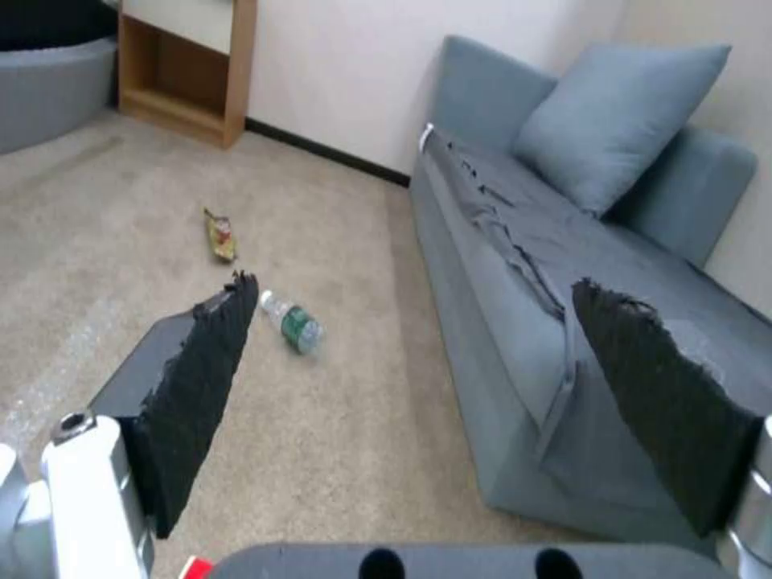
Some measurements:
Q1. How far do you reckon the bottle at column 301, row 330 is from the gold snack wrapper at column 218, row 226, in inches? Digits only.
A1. 17.6

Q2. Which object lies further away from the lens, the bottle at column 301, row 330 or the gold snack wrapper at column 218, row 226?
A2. gold snack wrapper

